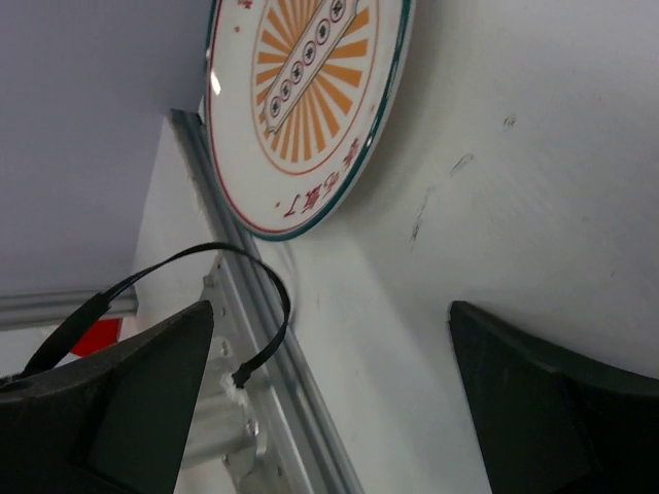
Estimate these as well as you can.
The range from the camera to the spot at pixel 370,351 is 18.5 centimetres.
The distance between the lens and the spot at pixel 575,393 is 7.3 centimetres.
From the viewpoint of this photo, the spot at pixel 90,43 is 33.8 centimetres away.
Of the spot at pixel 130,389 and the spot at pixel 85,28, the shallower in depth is the spot at pixel 130,389.
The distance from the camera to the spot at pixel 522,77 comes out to 12.3 centimetres.
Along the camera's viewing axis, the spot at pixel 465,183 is 14.1 centimetres out.
